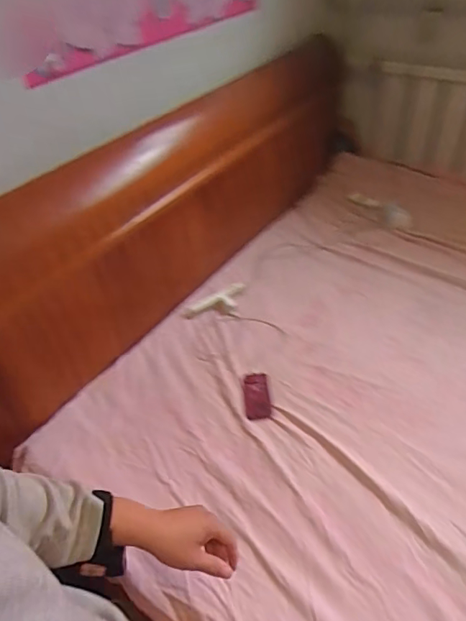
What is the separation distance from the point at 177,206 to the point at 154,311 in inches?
16.92

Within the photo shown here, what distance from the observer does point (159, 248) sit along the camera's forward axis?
1.387 metres

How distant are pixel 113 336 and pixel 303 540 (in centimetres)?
84.4

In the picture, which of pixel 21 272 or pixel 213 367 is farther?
pixel 213 367

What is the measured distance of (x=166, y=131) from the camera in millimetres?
1354

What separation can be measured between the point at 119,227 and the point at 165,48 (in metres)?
0.486

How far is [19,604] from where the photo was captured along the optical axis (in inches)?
9.26

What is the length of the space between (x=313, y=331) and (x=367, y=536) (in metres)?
0.601

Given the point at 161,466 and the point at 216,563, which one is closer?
the point at 216,563

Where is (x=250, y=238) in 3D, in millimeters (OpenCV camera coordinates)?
(68, -278, 1757)

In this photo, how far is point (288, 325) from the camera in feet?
4.730

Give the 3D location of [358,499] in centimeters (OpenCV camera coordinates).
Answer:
(28.7, 43.2, 104.2)

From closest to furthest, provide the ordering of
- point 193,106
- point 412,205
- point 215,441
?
point 215,441
point 193,106
point 412,205

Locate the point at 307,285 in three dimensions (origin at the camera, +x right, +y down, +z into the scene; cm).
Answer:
(25.4, -8.5, 155.6)

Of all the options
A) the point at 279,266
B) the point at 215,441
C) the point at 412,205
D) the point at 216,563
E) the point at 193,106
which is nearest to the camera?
the point at 216,563

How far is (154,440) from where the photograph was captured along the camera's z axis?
1192mm

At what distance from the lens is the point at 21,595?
237mm

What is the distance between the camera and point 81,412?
1254mm

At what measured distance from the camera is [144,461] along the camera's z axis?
3.764 feet

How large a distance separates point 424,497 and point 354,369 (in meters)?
0.383

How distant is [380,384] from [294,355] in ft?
0.843

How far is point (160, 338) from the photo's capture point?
1.399 meters

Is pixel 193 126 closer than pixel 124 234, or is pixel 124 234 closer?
pixel 124 234
